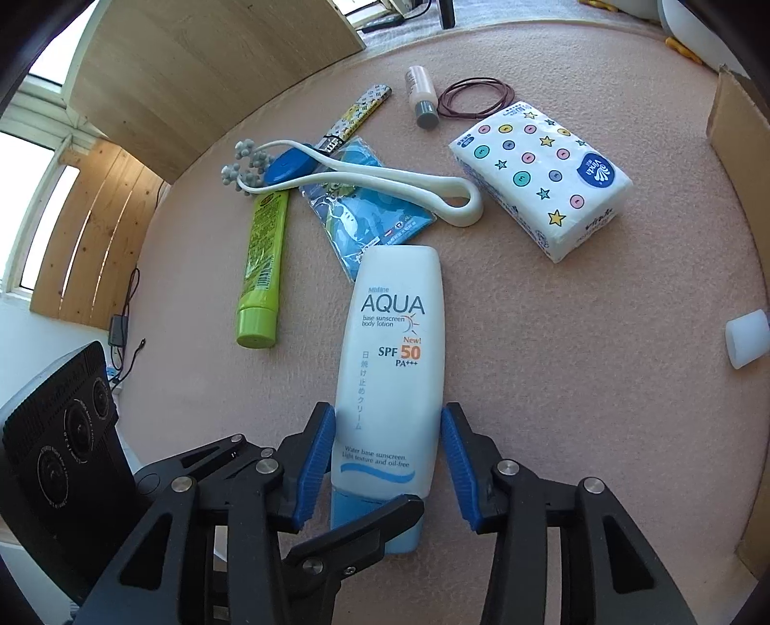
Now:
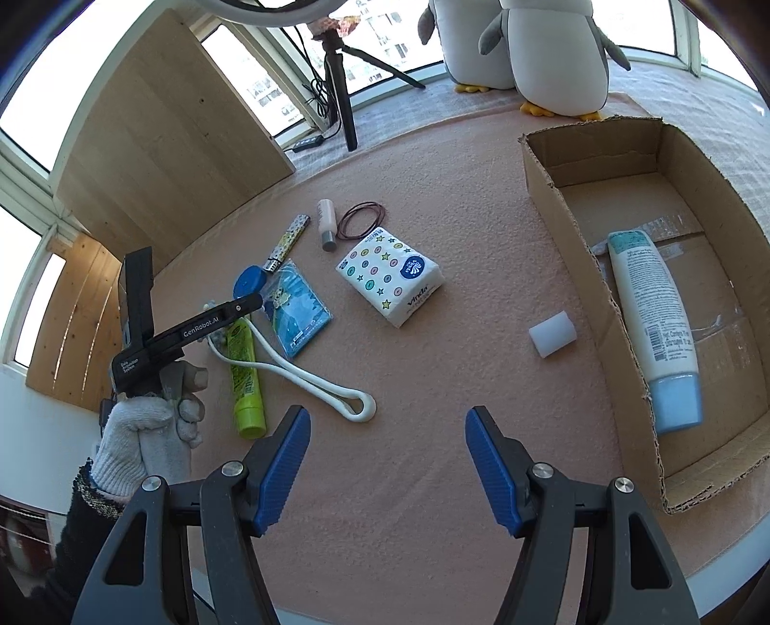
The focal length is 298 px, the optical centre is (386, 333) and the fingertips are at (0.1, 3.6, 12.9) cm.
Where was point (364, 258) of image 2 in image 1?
[506, 136]
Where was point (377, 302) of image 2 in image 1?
[536, 210]
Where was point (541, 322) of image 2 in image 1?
[740, 316]
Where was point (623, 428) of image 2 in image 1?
out of view
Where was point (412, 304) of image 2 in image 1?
[588, 229]
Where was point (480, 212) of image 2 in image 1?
[653, 131]
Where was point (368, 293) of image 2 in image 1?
[519, 192]
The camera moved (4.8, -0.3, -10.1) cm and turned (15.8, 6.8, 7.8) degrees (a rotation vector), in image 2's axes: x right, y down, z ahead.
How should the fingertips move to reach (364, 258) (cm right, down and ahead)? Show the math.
In image 1: (506, 136)
Lens distortion: too large to triangulate
Depth by eye ≈ 23.5 cm
Right of the camera ≈ -1.8 cm
Down from the camera ≈ -6.1 cm
Offset = (right, down, depth) − fingertips = (-1.8, -6.1, 23.5) − (0.1, 3.6, 12.9) = (-1.9, -9.7, 10.6) cm
Would closing now pinch that exact spot? no
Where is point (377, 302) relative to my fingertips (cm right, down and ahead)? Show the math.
In image 1: (536, 210)
Lens distortion: too large to triangulate
Depth by eye ≈ 21.6 cm
Right of the camera = (x − centre x) × depth ÷ focal length = (377 − 386) × 21.6 ÷ 298 = -0.7 cm
Down from the camera = (y − centre y) × depth ÷ focal length = (302 − 333) × 21.6 ÷ 298 = -2.2 cm
Offset = (right, down, depth) − fingertips = (-0.7, -2.2, 21.6) − (0.1, 3.6, 12.9) = (-0.8, -5.8, 8.7) cm
Would closing now pinch that exact spot? no
